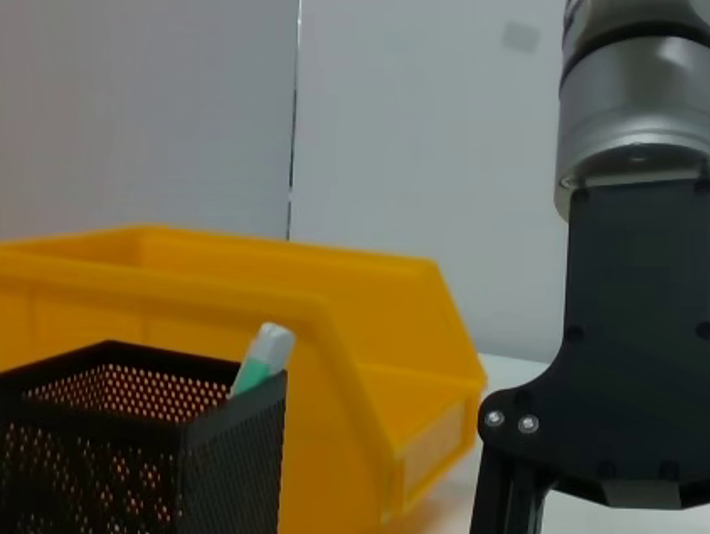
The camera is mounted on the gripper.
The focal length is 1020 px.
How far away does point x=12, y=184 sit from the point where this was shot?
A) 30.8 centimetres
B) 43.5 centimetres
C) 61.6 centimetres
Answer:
C
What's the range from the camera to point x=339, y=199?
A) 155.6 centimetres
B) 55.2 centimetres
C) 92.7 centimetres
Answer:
C
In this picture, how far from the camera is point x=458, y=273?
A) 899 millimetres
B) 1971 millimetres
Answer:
A
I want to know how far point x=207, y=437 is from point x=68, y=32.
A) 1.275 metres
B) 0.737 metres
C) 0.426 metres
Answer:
C
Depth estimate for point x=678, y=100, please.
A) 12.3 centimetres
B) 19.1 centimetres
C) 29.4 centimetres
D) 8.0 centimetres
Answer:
C
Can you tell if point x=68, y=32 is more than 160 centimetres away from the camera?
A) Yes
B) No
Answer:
B
